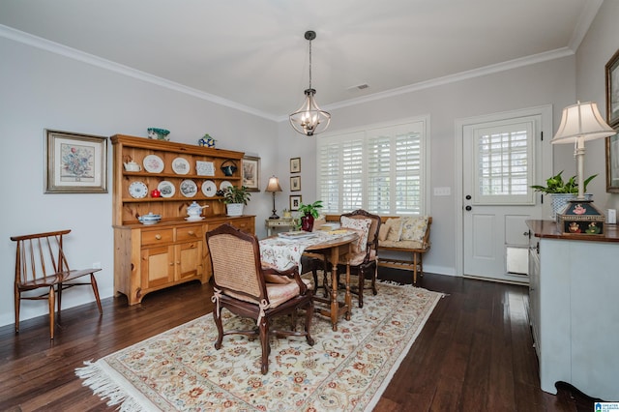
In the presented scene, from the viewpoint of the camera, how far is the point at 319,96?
4809 millimetres

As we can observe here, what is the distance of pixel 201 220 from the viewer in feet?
13.2

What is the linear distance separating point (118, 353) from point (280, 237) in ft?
5.04

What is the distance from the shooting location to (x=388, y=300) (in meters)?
3.21

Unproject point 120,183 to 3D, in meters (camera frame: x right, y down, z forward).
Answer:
(-2.28, -0.27, 3.39)

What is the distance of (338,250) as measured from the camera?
249cm

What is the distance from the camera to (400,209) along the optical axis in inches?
179

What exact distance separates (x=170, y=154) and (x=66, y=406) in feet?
10.4

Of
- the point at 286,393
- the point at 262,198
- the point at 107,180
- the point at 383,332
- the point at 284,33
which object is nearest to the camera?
the point at 286,393

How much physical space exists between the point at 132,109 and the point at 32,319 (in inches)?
103

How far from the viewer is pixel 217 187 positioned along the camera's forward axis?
470 centimetres

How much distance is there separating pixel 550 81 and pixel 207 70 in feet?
14.4

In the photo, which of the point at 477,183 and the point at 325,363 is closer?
the point at 325,363

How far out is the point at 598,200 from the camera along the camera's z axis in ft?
8.43

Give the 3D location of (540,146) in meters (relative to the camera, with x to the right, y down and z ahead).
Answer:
(2.90, -0.75, 3.54)

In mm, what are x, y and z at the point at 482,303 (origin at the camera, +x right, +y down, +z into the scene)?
(1913, 1077, 3115)

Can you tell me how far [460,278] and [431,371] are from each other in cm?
252

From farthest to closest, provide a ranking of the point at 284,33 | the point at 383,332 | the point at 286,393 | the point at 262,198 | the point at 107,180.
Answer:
1. the point at 262,198
2. the point at 107,180
3. the point at 284,33
4. the point at 383,332
5. the point at 286,393

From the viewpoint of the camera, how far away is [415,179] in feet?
14.5

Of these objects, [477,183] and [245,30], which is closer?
[245,30]

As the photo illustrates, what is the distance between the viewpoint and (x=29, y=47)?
2.91 meters

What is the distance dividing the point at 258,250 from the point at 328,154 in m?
3.80

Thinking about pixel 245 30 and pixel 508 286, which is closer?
pixel 245 30
